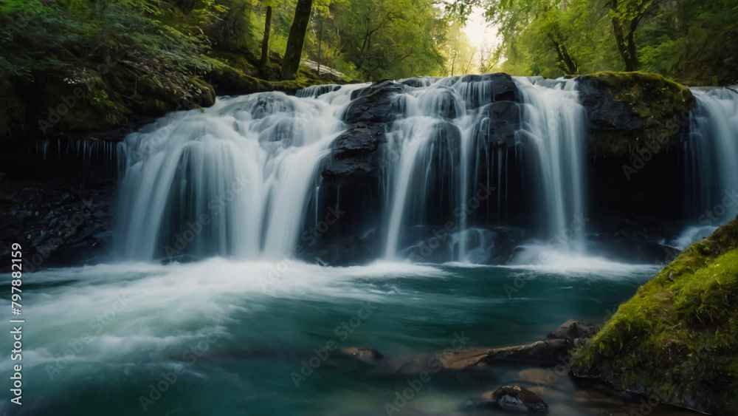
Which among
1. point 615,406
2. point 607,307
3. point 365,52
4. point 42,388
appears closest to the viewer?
point 615,406

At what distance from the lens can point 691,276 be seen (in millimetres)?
3107

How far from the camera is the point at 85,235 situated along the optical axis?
30.8 ft

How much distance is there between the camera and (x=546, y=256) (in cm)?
927

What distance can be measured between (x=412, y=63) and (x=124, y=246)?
72.9ft

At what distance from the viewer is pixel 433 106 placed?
34.9 ft

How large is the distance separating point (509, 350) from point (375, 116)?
7.69 m

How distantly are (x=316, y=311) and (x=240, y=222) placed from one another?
468 centimetres

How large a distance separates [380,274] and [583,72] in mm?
17993

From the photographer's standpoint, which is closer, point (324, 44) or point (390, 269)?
point (390, 269)

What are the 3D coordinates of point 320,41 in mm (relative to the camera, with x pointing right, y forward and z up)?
(-2962, 25766, 10177)

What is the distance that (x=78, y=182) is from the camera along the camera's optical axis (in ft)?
31.9

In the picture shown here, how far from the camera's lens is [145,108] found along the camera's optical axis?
425 inches

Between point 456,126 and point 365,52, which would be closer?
point 456,126

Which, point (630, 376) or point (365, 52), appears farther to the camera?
point (365, 52)

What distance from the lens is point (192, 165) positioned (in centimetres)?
1016

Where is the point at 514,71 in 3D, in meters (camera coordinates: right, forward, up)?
(10.27, 29.77, 9.67)

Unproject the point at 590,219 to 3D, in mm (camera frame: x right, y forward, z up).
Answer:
(5312, 10070, -283)

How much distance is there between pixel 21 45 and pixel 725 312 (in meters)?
11.1

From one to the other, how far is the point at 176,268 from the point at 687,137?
1167cm

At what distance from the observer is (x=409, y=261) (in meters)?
9.27

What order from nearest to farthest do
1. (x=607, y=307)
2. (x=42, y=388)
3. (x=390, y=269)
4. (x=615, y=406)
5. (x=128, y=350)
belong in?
(x=615, y=406)
(x=42, y=388)
(x=128, y=350)
(x=607, y=307)
(x=390, y=269)

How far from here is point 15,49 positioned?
7930 millimetres
